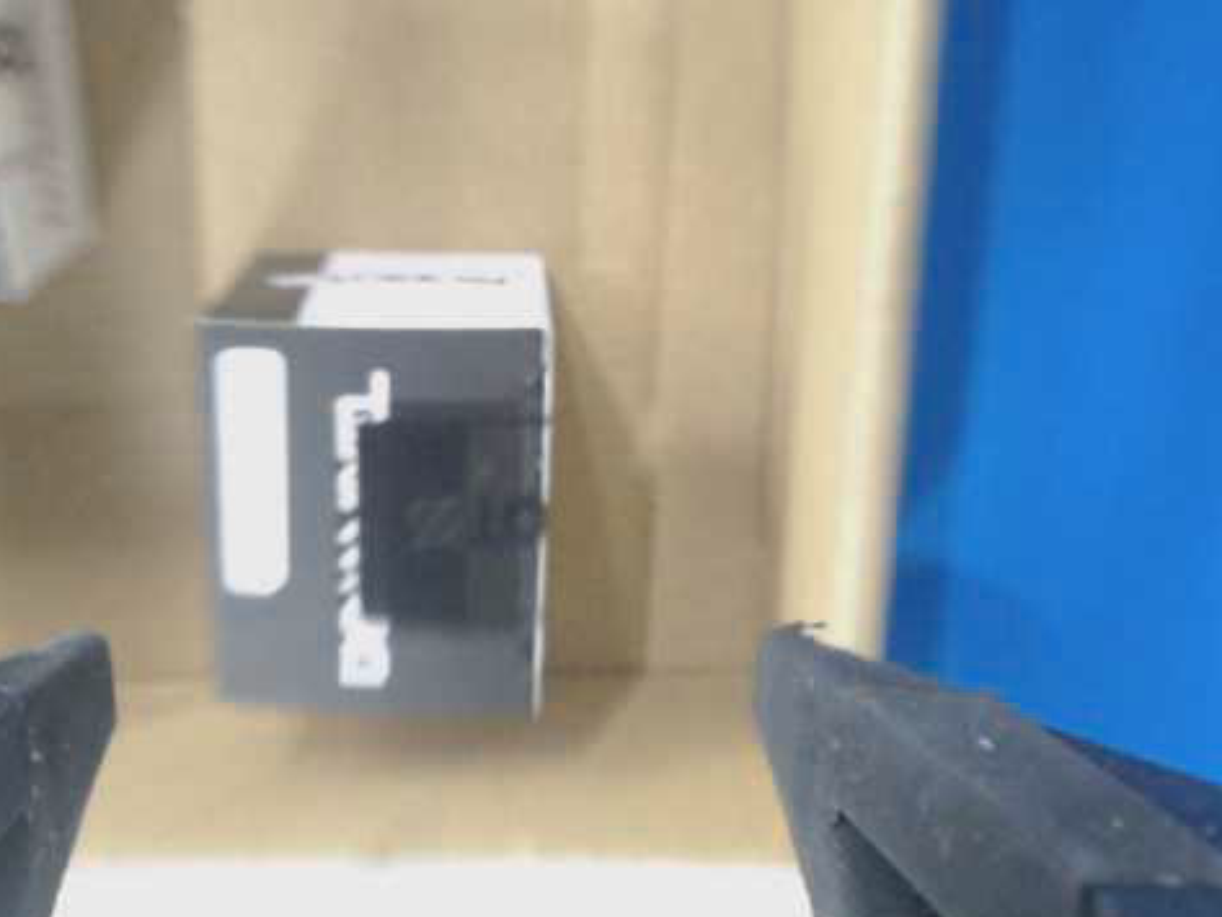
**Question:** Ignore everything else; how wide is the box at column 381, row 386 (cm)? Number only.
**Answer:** 4.9

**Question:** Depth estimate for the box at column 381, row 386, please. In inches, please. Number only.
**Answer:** 9.5

